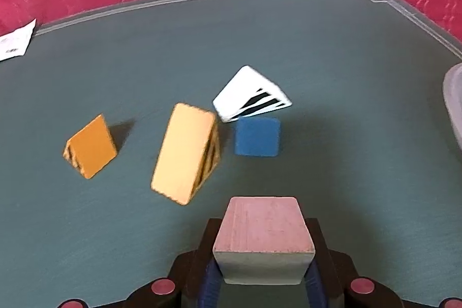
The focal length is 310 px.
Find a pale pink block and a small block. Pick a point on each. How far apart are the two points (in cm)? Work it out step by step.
Pale pink block: at (262, 245), depth ≈ 9.8 cm
Small block: at (256, 135), depth ≈ 21.8 cm
Difference across the image ≈ 3.9 cm
Depth difference = 21.8 - 9.8 = 12.0 cm
Straight-line distance = √(difference across the image² + depth difference²) = √(3.9² + 12.0²) = 12.6 cm
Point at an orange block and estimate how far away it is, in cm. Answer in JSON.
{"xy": [90, 149], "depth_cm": 19.1}
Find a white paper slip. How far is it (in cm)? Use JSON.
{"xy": [8, 45], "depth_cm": 34.8}
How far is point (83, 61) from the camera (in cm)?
31.5
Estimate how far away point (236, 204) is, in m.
0.13
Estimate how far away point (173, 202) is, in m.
0.19
